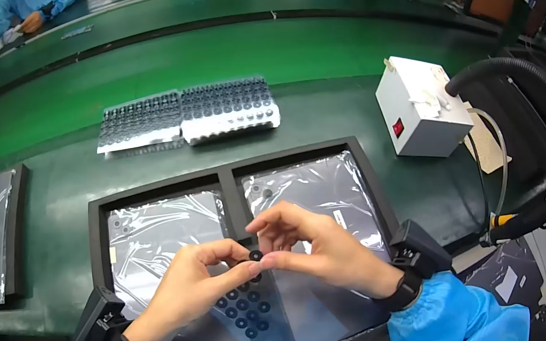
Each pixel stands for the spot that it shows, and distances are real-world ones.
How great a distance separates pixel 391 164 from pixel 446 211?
133 mm

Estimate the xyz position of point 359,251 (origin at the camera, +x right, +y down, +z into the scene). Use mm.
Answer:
(81, 73, 251)

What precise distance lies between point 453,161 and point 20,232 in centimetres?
83.2

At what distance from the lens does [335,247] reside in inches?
9.81

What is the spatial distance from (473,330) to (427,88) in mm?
379

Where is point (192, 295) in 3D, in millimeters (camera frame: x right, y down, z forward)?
(-69, 110, 230)

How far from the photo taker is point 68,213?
0.396m

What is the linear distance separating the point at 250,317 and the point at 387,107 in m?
0.430

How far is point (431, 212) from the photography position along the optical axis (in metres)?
0.441

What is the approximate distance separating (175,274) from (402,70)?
477 mm

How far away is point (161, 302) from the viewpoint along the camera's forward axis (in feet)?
0.727

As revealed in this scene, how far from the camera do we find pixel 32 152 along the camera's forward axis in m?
0.442

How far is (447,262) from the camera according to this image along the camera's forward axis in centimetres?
25.3

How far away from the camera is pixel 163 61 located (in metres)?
0.612

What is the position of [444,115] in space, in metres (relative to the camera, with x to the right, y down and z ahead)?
(0.284, -0.094, 0.410)

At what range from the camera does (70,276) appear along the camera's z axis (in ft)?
1.144

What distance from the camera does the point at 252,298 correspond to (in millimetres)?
284
